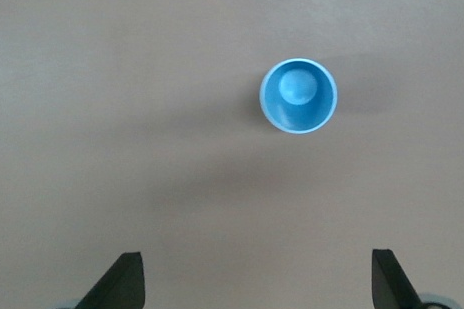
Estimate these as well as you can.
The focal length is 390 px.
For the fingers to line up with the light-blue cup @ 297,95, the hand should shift 1.3 inches to the right.
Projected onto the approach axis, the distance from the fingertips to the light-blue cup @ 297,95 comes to 13.7 inches.
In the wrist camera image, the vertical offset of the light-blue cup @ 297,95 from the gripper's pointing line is 1.9 inches up.
